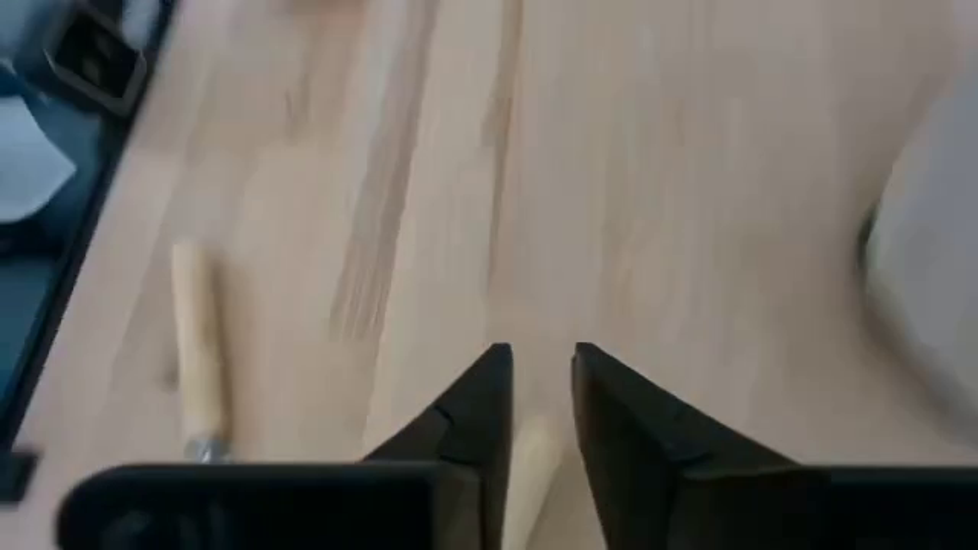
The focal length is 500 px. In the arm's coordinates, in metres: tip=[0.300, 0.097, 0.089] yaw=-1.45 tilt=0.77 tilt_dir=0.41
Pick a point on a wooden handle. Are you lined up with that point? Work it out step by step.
Wooden handle: at (194, 306)
Where the gripper would land if lowered straight down: (581, 410)
Error right in the image ~ -0.172 m
Error up in the image ~ 0.047 m
Image right, in the arm's axes = (cos(yaw), sin(yaw)) = (cos(-1.45), sin(-1.45)) = (0.121, -0.993)
Image up, in the arm's axes = (-sin(yaw), cos(yaw)) = (0.993, 0.121)
Move = error right * image right + error up * image up = -0.172 * (0.121, -0.993) + 0.047 * (0.993, 0.121) = (0.026, 0.176) m
New position = tip + move = (0.300, 0.097) + (0.026, 0.176) = (0.326, 0.273) m
Distance to move = sqrt(0.026**2 + 0.176**2) = 0.178 m
Lined up (within 0.02 m)? 0.178 >= 0.02, so no
